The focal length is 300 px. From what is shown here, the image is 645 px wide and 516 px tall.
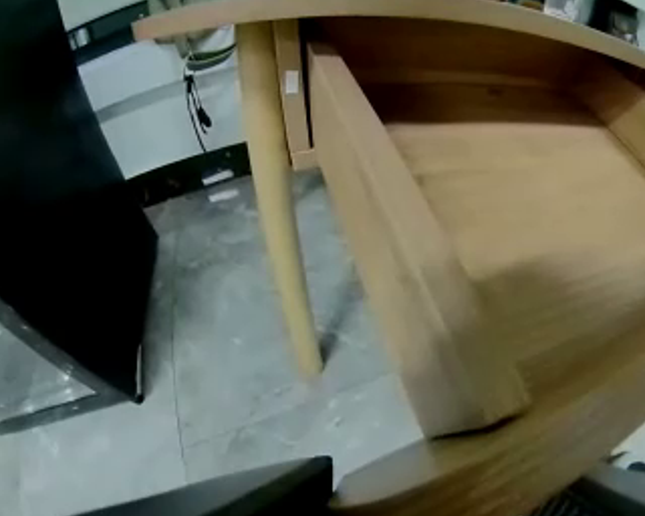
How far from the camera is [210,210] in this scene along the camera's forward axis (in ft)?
2.65

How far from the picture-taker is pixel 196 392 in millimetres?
470

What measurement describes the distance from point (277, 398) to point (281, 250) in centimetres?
24.5

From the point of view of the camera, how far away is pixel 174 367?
50.6 cm

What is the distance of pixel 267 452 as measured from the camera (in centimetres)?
38.8

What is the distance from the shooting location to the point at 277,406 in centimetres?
43.3

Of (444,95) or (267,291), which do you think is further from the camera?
(267,291)

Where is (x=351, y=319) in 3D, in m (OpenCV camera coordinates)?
(0.048, 0.105, 0.516)

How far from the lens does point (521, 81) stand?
0.903 feet

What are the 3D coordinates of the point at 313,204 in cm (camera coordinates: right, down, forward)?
(-2.4, -12.9, 75.4)

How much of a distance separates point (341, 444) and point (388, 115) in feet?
1.32

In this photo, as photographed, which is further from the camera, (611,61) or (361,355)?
(361,355)

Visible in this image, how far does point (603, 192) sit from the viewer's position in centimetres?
19.0

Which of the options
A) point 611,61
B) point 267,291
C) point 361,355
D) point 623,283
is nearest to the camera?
point 623,283

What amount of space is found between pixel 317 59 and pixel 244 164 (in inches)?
29.08

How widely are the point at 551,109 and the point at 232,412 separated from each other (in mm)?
579

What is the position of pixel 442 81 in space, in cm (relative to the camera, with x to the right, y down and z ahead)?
(11.0, -18.4, 27.5)

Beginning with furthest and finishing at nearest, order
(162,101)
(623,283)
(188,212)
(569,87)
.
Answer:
(188,212) → (162,101) → (569,87) → (623,283)

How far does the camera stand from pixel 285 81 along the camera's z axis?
206 millimetres

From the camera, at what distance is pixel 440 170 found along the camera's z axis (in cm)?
21.1

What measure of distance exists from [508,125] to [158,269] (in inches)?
27.87

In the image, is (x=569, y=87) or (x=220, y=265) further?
(x=220, y=265)

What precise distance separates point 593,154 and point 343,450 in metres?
0.47
